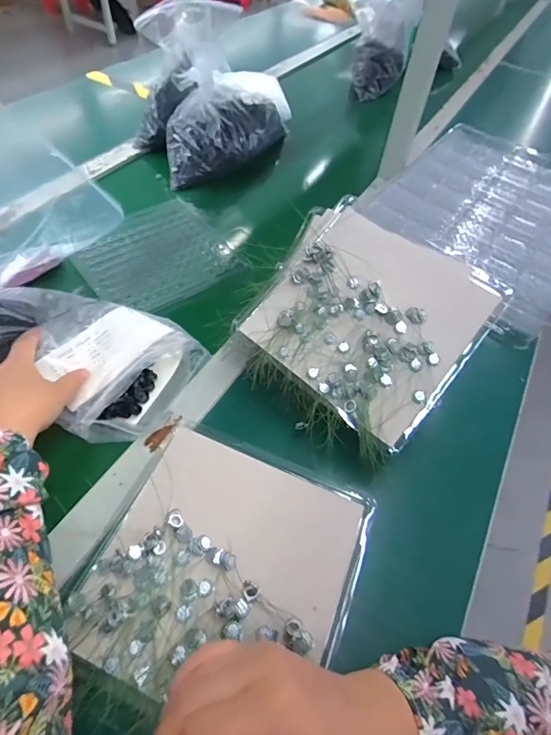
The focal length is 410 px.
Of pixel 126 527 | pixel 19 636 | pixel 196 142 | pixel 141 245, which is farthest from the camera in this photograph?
pixel 196 142

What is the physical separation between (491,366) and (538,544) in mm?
1015

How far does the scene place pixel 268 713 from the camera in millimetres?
187

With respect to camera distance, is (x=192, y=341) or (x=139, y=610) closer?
(x=139, y=610)

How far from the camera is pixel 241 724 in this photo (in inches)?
7.26

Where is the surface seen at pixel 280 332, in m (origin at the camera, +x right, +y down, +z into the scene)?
(0.005, -0.037, 0.425)

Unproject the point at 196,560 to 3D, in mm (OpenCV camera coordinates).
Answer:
(-65, 159, 338)

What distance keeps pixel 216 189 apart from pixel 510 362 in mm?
588

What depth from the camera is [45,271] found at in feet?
1.824

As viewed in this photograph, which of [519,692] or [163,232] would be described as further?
[163,232]

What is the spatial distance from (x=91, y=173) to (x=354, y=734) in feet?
2.730

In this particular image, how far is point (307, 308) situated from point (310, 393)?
0.090m

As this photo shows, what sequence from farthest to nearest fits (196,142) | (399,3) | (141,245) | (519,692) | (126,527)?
(399,3)
(196,142)
(141,245)
(126,527)
(519,692)

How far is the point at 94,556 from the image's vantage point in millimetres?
333

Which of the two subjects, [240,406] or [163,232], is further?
[163,232]

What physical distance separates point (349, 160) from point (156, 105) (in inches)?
23.39

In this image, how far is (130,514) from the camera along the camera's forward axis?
14.10 inches

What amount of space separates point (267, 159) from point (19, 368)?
678 mm

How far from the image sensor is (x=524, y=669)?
0.290 meters

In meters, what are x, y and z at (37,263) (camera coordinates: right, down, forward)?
(-0.317, -0.138, 0.544)

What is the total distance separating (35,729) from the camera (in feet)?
0.655

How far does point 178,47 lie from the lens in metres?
0.709

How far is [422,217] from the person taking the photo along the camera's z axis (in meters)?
0.627
